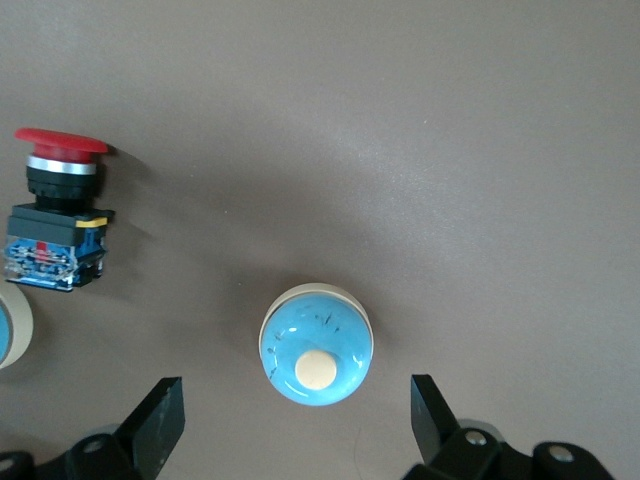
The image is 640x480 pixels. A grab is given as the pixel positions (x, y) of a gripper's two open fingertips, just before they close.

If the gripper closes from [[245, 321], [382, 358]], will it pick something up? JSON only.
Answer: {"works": true}

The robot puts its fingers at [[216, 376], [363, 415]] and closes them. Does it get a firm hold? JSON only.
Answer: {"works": false, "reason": "slips"}

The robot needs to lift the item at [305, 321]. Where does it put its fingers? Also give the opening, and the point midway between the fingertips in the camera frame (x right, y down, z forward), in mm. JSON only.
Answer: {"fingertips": [[239, 333], [389, 339]], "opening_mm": 82, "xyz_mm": [-4, 52, 213]}

